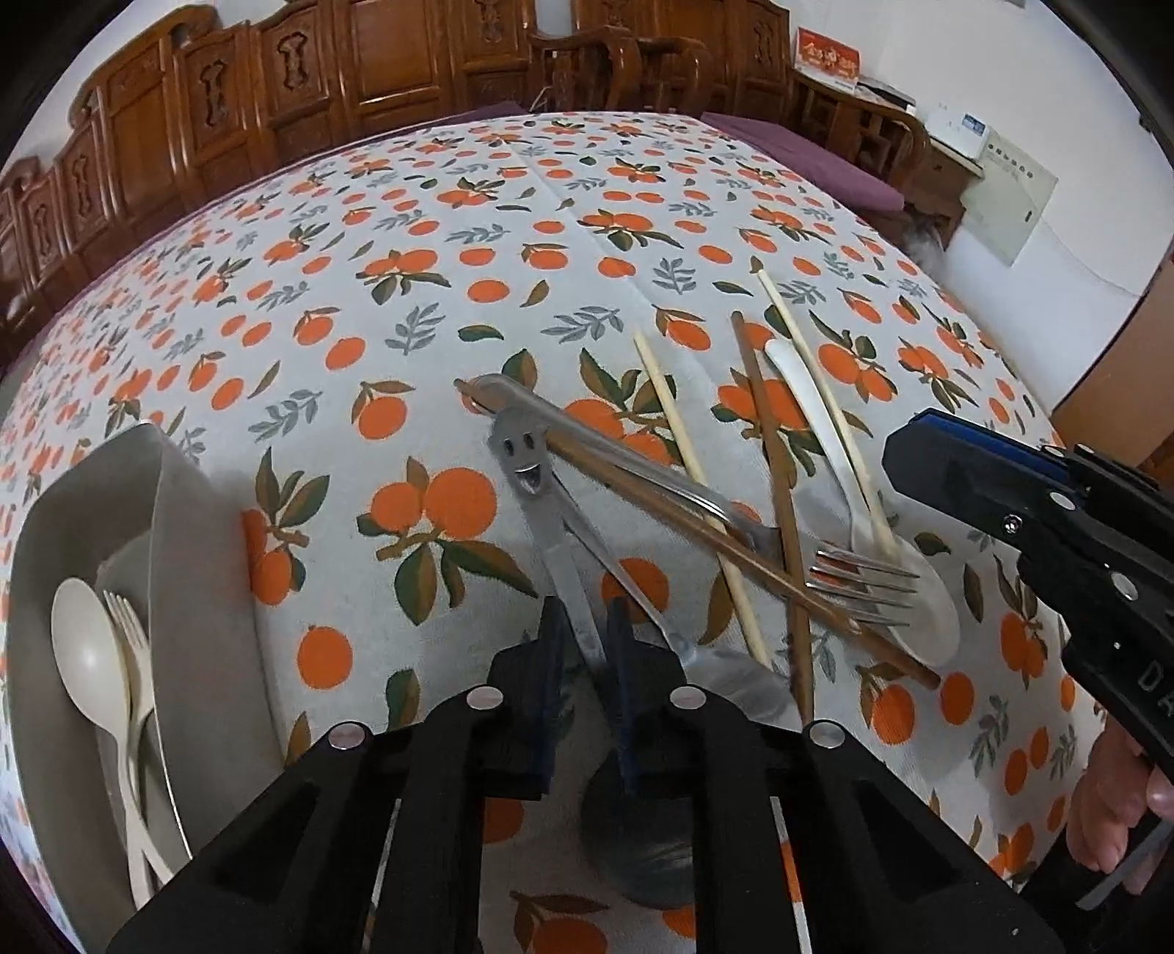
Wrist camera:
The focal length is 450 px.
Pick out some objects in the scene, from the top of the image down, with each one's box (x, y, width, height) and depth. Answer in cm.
1. purple seat cushion: [701, 112, 204, 101]; 65.0 cm
2. light wooden chopstick: [756, 268, 144, 295]; 14.1 cm
3. brown wooden chopstick: [731, 310, 83, 415]; 15.9 cm
4. light wooden chopstick: [634, 332, 139, 337]; 12.7 cm
5. white plastic spoon: [765, 339, 195, 329]; 10.8 cm
6. silver metal fork: [472, 374, 446, 253]; 13.0 cm

